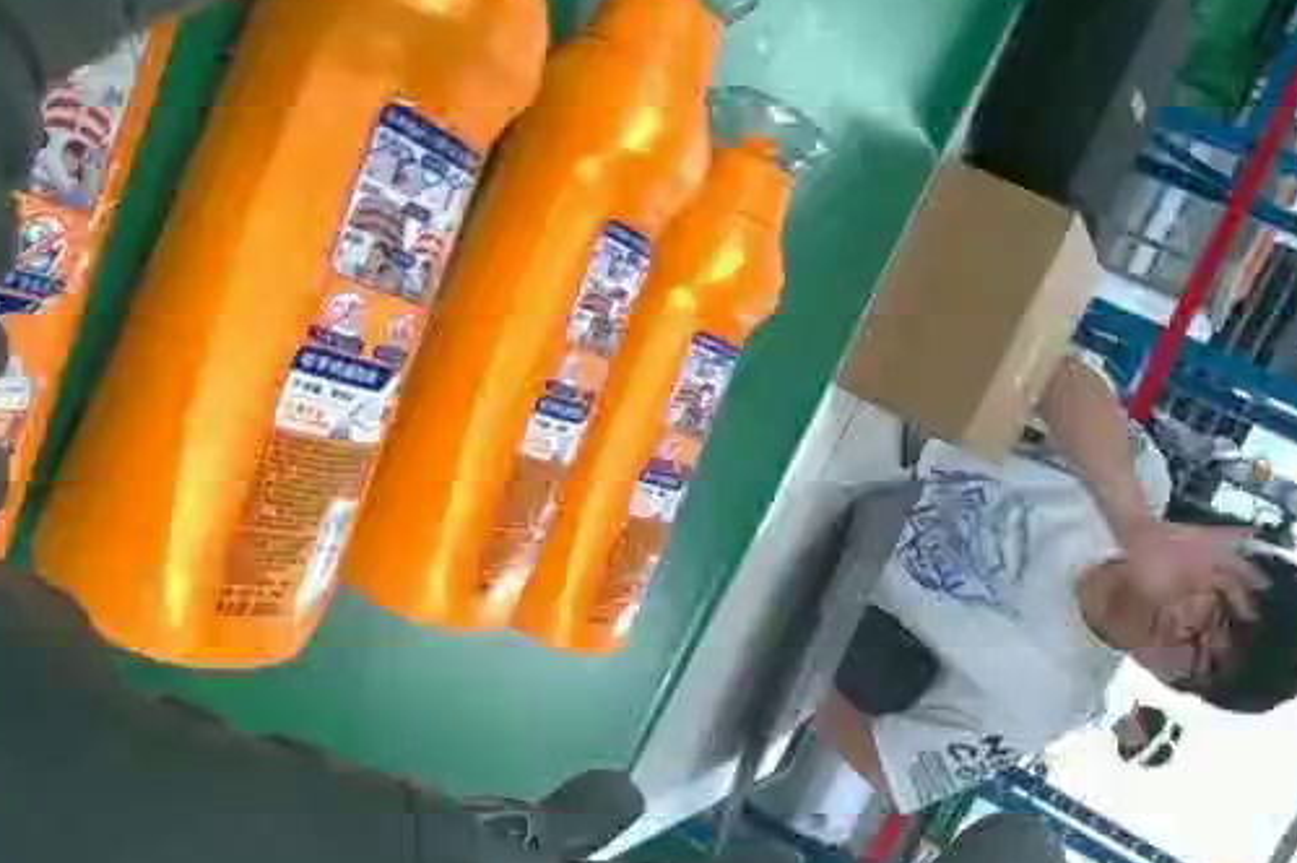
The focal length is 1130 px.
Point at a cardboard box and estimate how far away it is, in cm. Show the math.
Location: (991, 276)
Endpoints: (922, 427), (1034, 196)
Apparent size = sqrt((1034 - 922)^2 + (427 - 196)^2) = 257 px
Real size ≈ 20.5 cm
Distance from the camera = focal length * real size / apparent size = 1130 * 20.5 / 257 = 90.1 cm
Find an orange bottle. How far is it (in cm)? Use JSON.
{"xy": [708, 302], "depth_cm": 56.2}
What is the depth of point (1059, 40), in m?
0.893
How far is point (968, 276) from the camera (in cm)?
91.9
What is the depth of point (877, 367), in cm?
94.8
